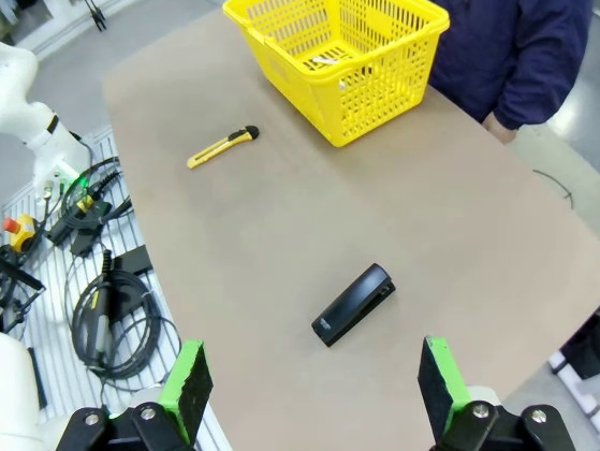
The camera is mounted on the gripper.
the depth at the surface at <45, 320>, in cm?
Answer:
77 cm.
the depth at the surface at <145, 40>, in cm?
Answer:
290 cm.
the depth at the surface at <43, 89>, in cm?
Answer:
298 cm.
the depth at the surface at <172, 232>, in cm?
Answer:
63 cm.
the depth at the surface at <126, 51>, in cm?
Answer:
288 cm.
the depth at the surface at <361, 243>, in cm?
Answer:
55 cm.
Distance of the surface at <77, 102> from camera < 200 cm?
Answer:
nope
